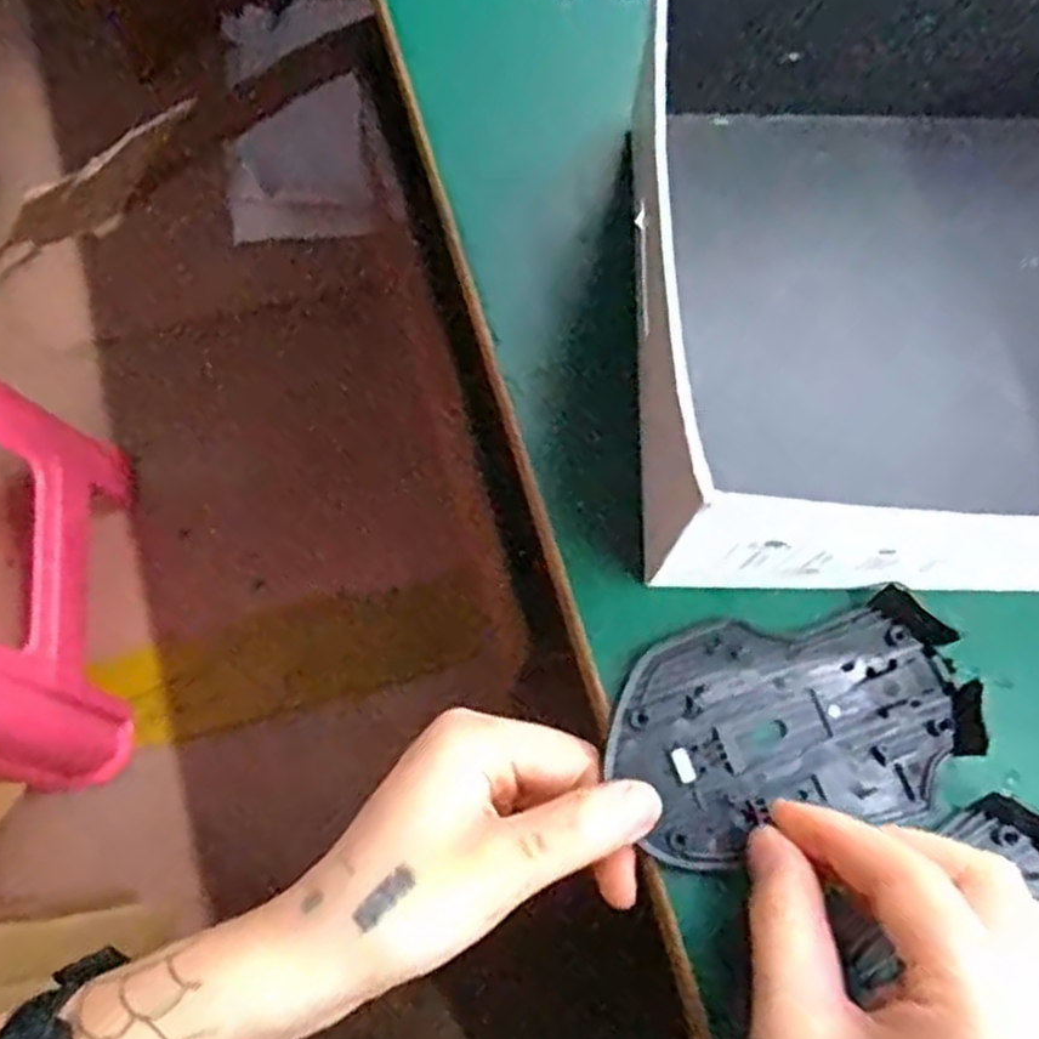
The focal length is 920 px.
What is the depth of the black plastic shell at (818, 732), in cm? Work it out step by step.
Endpoints: (604, 775), (978, 683)
Physical size ≈ 12.0 cm
Size in the image = √((978 - 604)² + (775 - 683)²) = 385 px
Distance from the camera = focal length · physical size / size in the image = 920 · 12.0 / 385 = 28.7 cm
